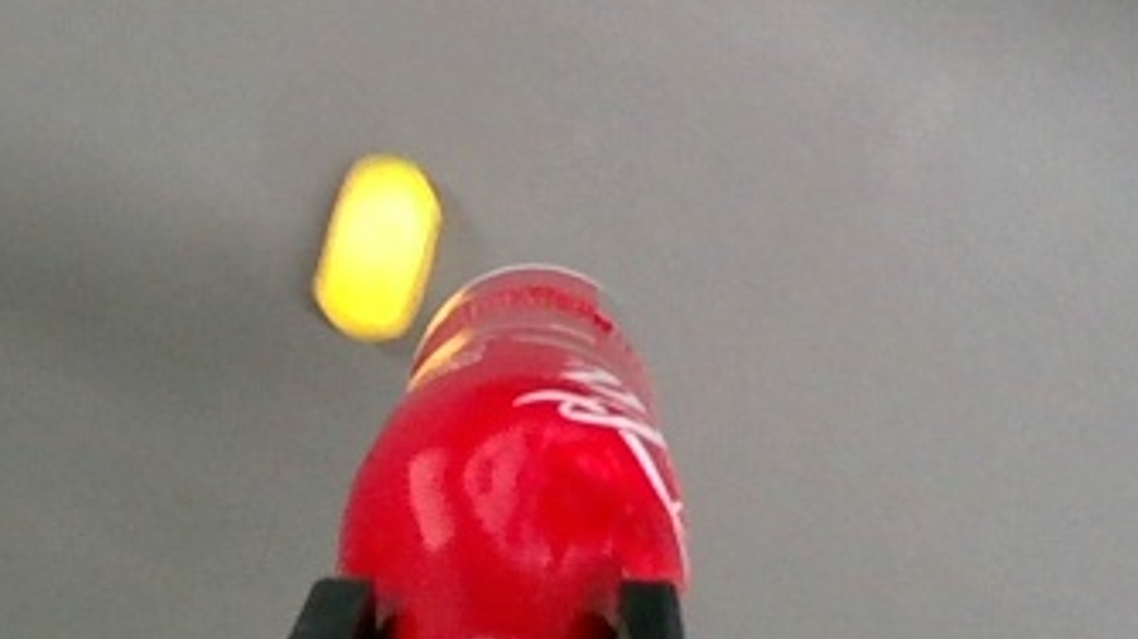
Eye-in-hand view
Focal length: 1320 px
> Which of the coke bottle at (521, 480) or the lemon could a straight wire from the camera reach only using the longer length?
the lemon
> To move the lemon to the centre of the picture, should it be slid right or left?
right
